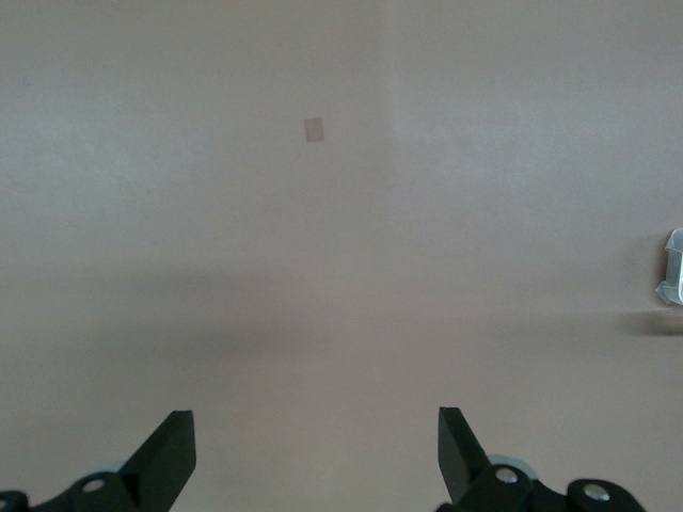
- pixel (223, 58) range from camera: 51.7 cm.
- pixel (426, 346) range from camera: 57.2 cm.
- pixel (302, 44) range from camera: 51.6 cm.
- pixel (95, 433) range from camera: 58.8 cm.
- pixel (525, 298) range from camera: 56.4 cm.
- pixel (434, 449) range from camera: 59.4 cm.
